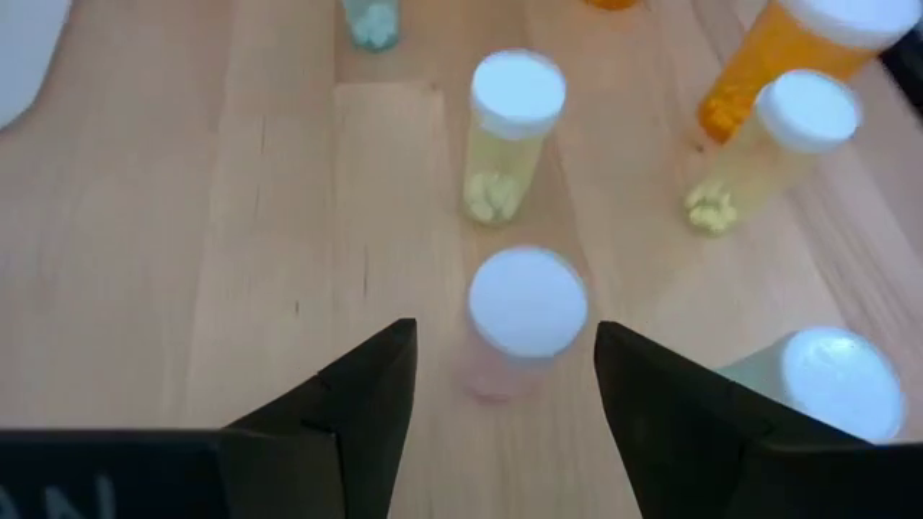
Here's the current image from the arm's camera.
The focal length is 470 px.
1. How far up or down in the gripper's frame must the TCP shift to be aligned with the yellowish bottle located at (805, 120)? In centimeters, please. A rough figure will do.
up: 5
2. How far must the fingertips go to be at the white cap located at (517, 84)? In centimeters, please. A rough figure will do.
7
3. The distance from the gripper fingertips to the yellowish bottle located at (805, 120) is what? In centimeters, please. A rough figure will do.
11
